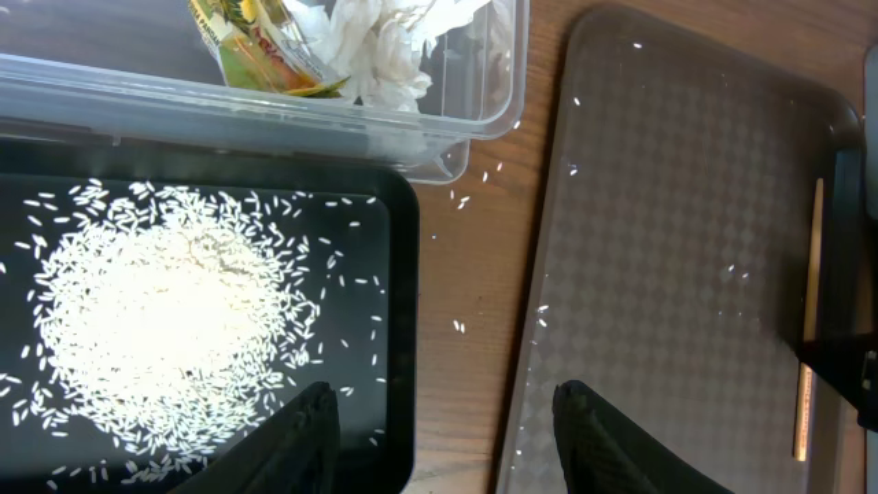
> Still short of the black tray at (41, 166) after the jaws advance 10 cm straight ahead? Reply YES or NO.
YES.
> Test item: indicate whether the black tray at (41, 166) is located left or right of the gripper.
left
